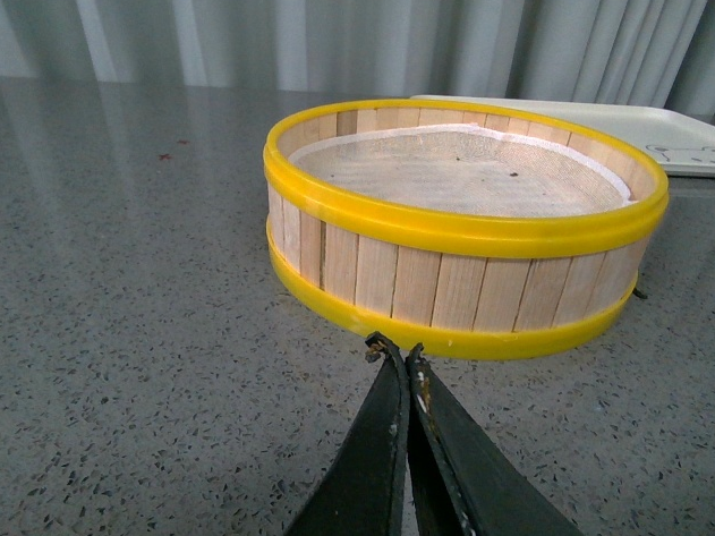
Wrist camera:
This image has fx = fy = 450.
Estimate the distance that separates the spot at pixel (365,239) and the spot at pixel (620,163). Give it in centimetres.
18.8 centimetres.
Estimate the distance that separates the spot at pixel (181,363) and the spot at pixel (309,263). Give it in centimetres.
7.1 centimetres.
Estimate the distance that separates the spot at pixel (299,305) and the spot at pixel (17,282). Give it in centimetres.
15.1 centimetres.
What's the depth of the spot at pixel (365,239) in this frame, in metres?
0.185 metres.
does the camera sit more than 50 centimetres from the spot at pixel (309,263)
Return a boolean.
False
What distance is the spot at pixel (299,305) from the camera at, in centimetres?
22.8 centimetres.
